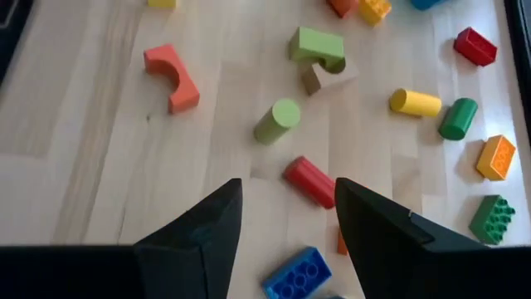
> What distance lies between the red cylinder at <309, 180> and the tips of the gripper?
approx. 177 mm
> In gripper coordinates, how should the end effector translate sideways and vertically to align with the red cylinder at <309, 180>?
36 mm to the right, 73 mm down
